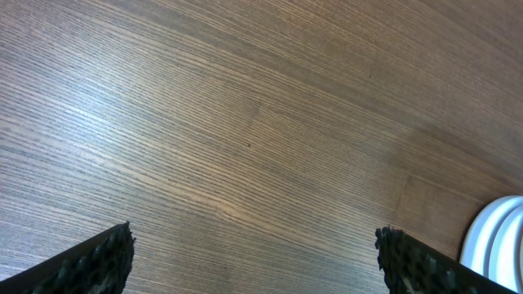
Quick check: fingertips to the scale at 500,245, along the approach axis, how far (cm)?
10.5
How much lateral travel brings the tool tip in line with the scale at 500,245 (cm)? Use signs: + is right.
21.6
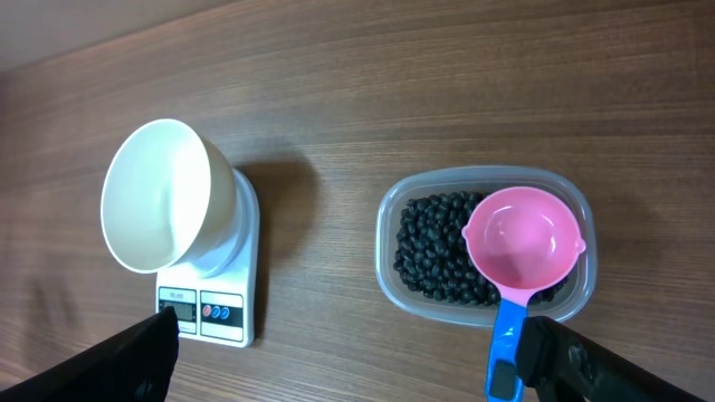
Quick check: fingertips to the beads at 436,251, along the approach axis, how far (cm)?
18.5
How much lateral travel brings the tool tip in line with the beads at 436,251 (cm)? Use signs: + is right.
6.7
